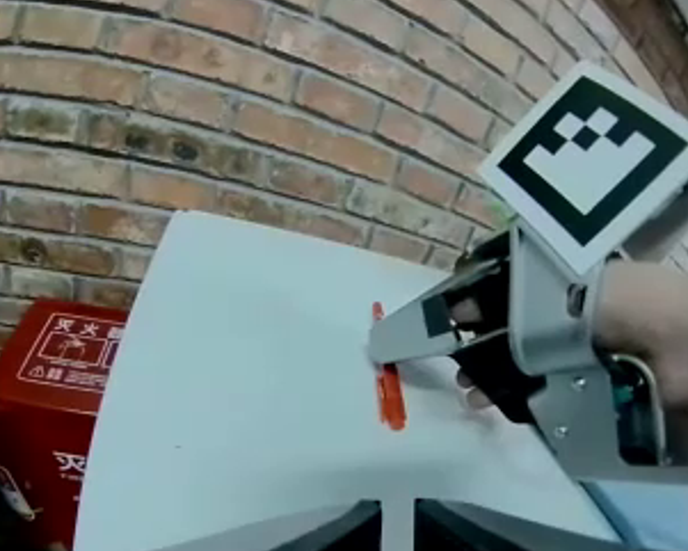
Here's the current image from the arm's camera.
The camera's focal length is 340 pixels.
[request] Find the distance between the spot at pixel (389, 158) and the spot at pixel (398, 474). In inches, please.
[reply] Approx. 18.2 in
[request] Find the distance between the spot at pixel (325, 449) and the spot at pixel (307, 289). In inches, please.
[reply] Approx. 6.3 in
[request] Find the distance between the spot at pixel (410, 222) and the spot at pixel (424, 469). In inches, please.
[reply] Approx. 18.3 in
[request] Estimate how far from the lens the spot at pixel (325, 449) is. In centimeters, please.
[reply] Approx. 14.8 cm
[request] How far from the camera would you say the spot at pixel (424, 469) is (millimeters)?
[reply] Approx. 151 mm
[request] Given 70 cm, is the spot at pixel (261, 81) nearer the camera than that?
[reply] Yes
